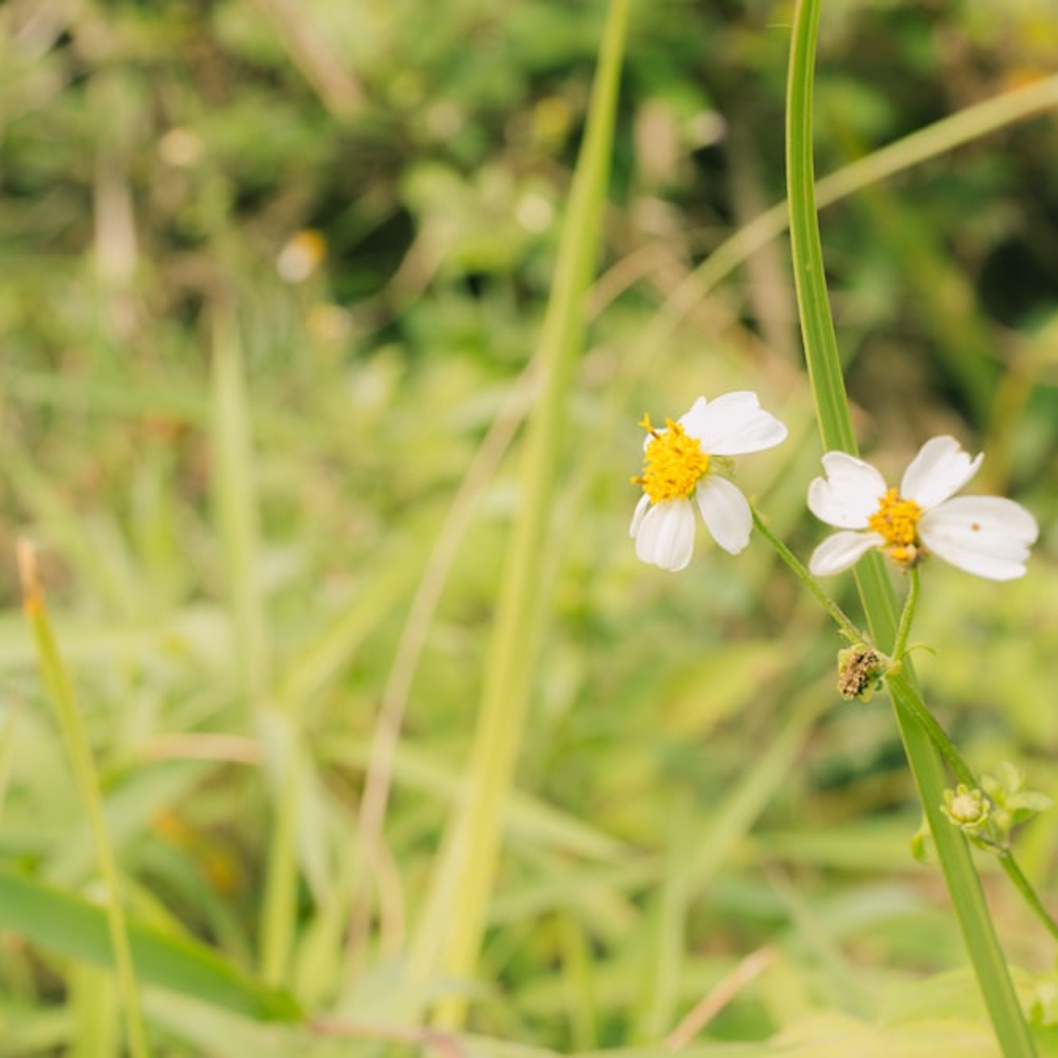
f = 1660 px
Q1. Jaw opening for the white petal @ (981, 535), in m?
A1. Approximately 0.010 m.

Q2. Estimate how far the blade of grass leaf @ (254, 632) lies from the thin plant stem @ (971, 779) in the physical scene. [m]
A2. Approximately 0.308 m.

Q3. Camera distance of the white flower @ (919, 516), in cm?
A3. Approximately 21.2 cm.

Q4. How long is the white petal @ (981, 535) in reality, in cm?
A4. Approximately 1.5 cm.

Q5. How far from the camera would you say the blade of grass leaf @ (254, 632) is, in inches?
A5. Approximately 19.5 in.

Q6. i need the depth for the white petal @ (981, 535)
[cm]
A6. Approximately 21.0 cm.

